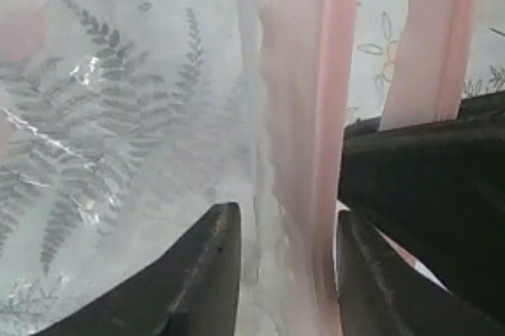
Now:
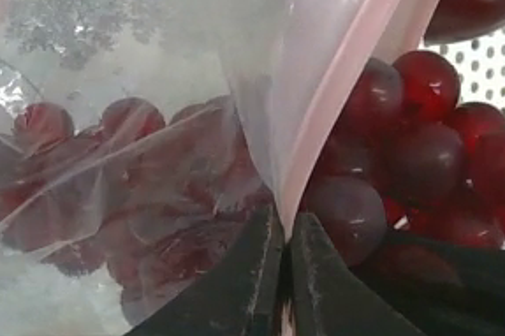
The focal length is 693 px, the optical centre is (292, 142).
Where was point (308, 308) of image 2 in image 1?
on the gripper
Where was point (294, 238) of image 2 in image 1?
on the gripper
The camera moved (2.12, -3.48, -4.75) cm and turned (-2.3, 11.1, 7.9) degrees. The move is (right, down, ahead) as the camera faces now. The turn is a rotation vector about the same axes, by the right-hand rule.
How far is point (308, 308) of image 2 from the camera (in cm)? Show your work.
Same point in image 1: it moves with the camera, so can't triangulate
Depth by eye ≈ 9.0 cm
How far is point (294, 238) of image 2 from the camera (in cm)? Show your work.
Same point in image 1: it moves with the camera, so can't triangulate
Depth by eye ≈ 12.2 cm
